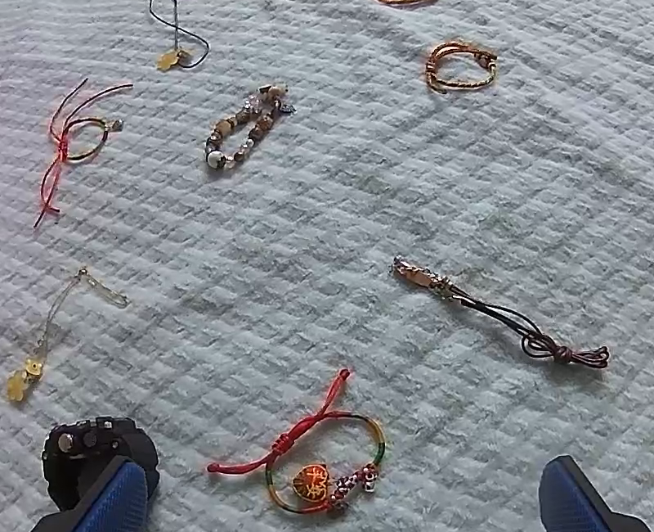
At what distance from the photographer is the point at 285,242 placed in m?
0.31

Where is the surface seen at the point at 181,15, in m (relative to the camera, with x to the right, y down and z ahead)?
(-0.141, -0.250, 0.438)

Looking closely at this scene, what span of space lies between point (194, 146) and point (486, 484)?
0.30 metres

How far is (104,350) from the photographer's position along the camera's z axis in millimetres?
290

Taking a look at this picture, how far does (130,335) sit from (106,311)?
0.085 feet

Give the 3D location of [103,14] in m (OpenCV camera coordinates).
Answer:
(-0.241, -0.281, 0.461)

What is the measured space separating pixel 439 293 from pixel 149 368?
0.576 ft

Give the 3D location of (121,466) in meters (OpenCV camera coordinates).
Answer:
(-0.051, 0.048, 0.110)

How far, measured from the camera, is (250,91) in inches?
14.82

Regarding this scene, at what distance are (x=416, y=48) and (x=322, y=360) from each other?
0.847 ft

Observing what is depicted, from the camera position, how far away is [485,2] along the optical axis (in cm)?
40.3

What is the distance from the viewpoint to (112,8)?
46.3 cm

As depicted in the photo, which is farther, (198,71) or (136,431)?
(198,71)

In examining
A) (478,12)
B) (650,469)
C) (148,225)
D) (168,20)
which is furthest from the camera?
(168,20)

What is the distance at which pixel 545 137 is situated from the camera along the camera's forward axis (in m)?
0.33

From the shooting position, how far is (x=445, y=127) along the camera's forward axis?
1.109 ft

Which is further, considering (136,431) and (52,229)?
(52,229)

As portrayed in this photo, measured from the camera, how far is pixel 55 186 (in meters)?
0.36

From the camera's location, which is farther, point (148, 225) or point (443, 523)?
point (148, 225)

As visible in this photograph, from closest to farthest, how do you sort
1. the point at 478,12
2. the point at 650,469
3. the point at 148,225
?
the point at 650,469 → the point at 148,225 → the point at 478,12

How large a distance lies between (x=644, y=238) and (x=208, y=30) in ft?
1.30

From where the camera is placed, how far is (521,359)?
26.6cm

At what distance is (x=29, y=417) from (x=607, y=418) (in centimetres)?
35.5
